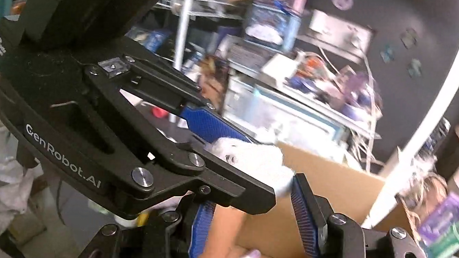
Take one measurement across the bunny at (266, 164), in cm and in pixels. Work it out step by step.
True span ~ 4.6 cm
Opposite edges: (225, 137), (291, 181)
Span in pixels = sqrt((291 - 225)**2 + (181 - 137)**2) = 79 px
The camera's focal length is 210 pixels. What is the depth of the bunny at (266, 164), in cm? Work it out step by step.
Distance = focal length * true span / span in pixels = 210 * 4.6 / 79 = 12.2 cm
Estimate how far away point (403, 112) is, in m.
0.433
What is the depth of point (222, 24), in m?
0.552
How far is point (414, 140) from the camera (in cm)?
31.6
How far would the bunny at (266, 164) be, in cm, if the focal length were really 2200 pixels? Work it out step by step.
Distance = focal length * true span / span in pixels = 2200 * 4.6 / 79 = 128.1 cm
